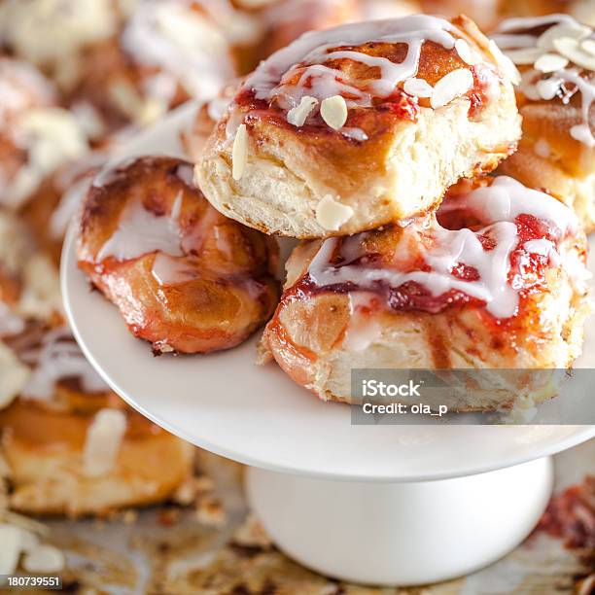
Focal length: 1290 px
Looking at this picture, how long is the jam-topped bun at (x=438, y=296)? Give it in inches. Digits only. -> 3.0
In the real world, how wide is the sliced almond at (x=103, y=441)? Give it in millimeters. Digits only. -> 11
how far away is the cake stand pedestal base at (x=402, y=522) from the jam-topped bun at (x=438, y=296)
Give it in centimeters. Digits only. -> 11.6
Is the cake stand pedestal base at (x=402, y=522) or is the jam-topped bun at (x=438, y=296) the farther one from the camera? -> cake stand pedestal base
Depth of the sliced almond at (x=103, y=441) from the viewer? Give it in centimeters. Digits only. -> 40.3
